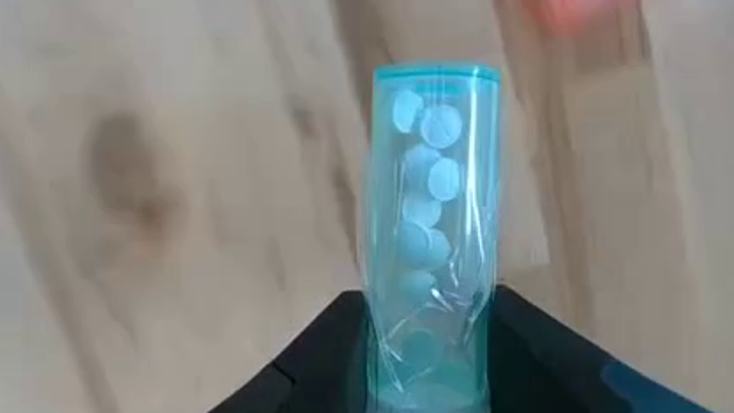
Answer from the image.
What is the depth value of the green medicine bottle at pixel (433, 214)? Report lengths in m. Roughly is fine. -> 0.10m
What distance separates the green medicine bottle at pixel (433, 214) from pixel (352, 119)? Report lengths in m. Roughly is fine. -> 0.07m
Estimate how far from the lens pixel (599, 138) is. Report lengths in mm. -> 165mm
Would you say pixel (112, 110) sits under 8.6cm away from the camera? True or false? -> False
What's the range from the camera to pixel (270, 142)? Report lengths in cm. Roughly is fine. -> 15cm
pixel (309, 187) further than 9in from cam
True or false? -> False
